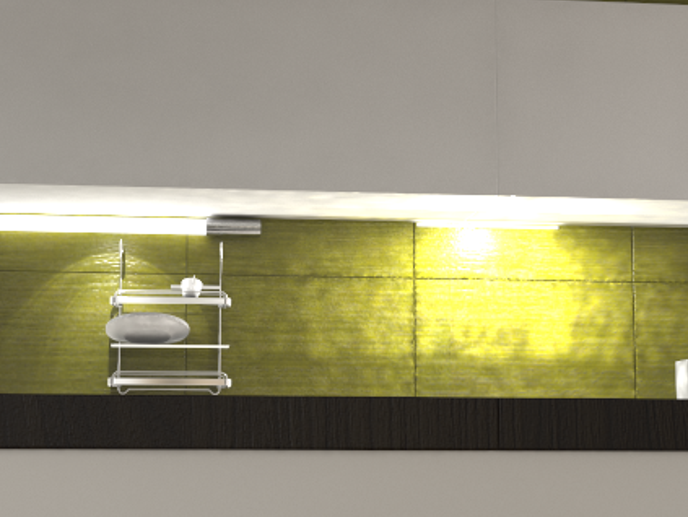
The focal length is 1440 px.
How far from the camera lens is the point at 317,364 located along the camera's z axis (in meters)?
3.26

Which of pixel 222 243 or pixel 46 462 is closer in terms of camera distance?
pixel 46 462

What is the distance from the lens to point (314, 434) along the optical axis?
4.66ft

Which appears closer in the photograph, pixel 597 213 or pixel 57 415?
pixel 57 415

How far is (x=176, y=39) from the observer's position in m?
2.99

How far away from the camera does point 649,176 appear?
3.08m

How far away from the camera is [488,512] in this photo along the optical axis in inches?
56.6

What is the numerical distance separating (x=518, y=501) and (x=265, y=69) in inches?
67.6

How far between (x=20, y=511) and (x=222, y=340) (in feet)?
6.13

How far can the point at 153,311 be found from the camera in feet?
10.6

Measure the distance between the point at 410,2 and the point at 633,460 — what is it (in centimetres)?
177

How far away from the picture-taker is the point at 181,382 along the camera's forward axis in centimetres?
311

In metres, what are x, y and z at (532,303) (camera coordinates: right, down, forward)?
(0.44, 0.10, 3.35)

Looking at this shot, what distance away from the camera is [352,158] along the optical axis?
9.84 ft

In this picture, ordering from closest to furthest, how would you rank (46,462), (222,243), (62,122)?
(46,462), (62,122), (222,243)

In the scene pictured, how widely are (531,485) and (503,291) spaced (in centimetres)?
191

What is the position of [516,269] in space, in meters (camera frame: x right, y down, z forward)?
(0.40, 0.02, 3.36)

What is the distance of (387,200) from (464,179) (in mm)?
174

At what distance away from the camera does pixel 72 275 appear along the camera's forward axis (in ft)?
10.6

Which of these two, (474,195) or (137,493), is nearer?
(137,493)

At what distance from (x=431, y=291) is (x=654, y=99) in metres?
0.66

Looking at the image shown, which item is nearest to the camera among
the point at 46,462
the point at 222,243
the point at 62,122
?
the point at 46,462

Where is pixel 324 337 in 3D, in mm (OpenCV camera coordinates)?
(-45, 179, 3274)
